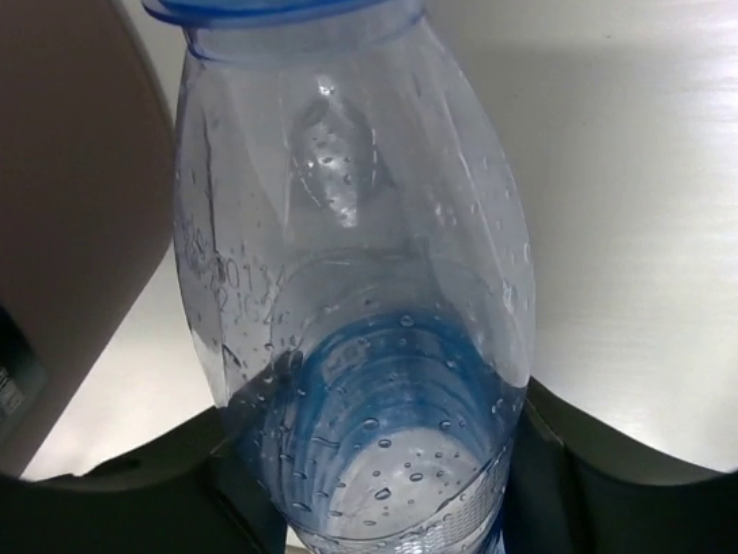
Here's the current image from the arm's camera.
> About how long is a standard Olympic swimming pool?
50 metres
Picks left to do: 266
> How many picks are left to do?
There are 266 picks left to do.
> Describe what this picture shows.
A clear plastic bottle with a blue tint and droplets on it is held between dark gripper fingers above a pale surface.
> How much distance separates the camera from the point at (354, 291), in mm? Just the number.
91
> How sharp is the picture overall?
Slightly soft and grainy
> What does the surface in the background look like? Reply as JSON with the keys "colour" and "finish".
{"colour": "light grey", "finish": "smooth and slightly shiny"}
